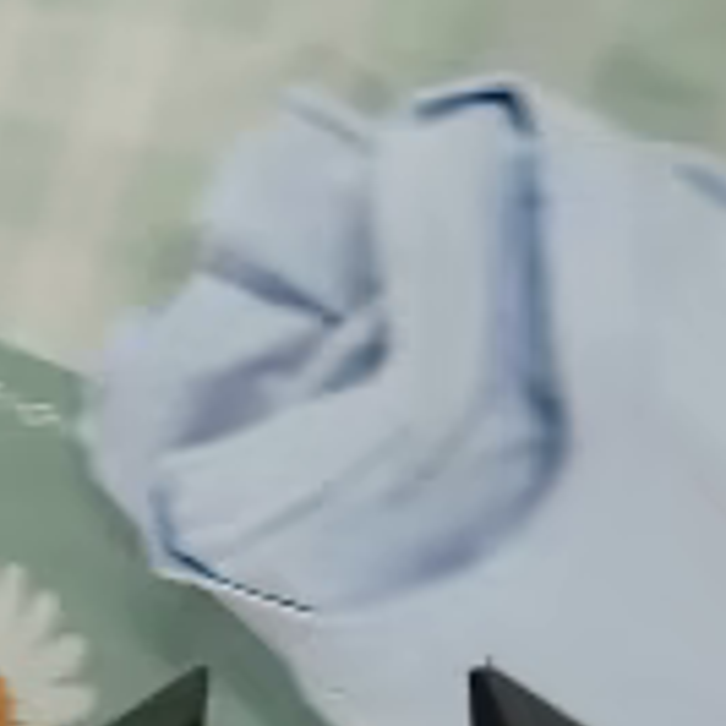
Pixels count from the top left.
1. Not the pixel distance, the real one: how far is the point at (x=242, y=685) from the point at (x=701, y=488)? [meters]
Estimated: 0.161 m.
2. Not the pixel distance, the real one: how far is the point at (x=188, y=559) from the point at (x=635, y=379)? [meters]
Estimated: 0.146 m.
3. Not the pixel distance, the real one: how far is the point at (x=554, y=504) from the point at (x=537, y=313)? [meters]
Estimated: 0.050 m.
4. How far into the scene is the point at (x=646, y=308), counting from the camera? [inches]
Approximately 12.4 in.
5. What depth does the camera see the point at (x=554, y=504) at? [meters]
Around 0.327 m.
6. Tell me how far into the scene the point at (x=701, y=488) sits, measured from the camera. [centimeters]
30.6 cm.
